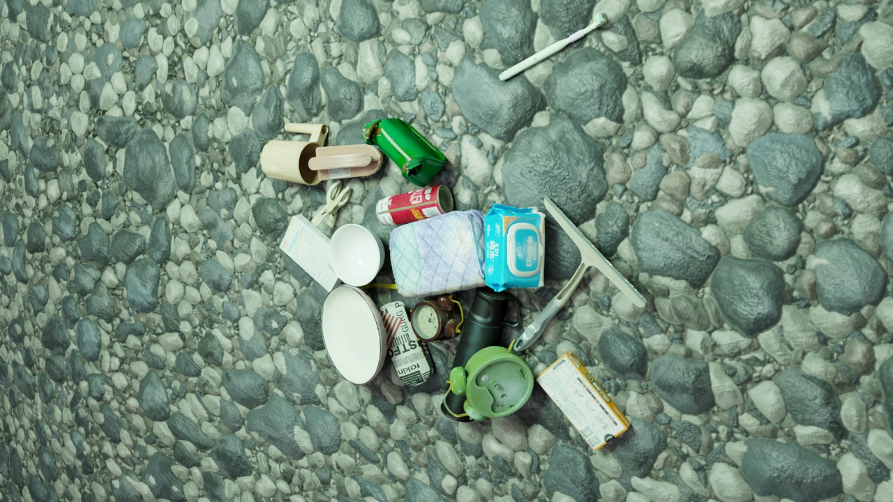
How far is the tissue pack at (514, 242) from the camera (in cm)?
103.0
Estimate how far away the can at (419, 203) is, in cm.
114.1
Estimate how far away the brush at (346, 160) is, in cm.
119.9
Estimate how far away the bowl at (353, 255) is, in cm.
121.8
